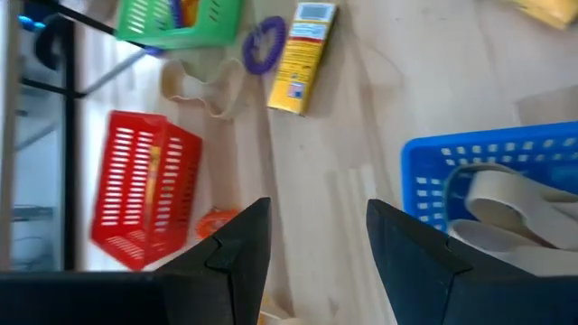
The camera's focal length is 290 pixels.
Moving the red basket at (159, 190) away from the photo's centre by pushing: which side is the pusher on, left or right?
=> right
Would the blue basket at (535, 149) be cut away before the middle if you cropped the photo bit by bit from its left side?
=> no
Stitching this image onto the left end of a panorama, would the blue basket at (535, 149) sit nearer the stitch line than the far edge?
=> yes
